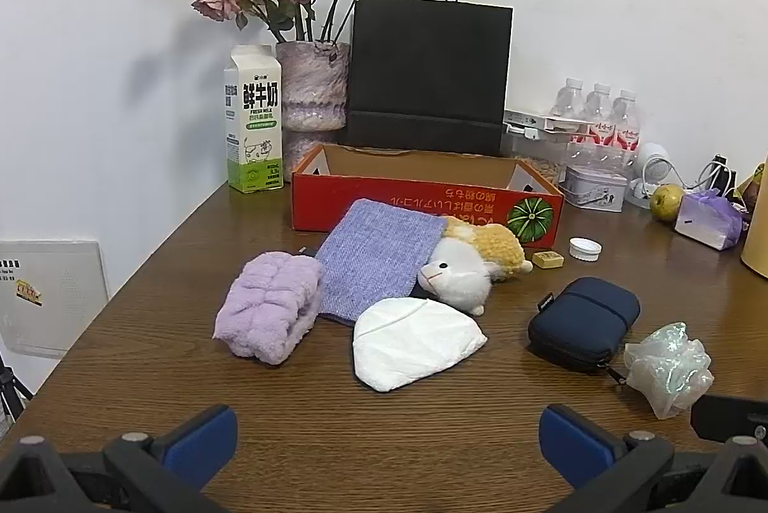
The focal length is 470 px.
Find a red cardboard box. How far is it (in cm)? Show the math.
Location: (471, 187)
Endpoints: (292, 185), (561, 205)
Apparent size = sqrt((561 - 292)^2 + (205 - 185)^2) = 270 px
Actual size ≈ 32.0 cm
Distance = focal length * actual size / apparent size = 470 * 32.0 / 270 = 55.7 cm
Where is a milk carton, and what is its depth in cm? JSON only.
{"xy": [256, 72], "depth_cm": 63.6}
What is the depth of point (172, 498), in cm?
6.9
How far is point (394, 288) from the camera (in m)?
0.395
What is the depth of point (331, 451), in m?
0.256
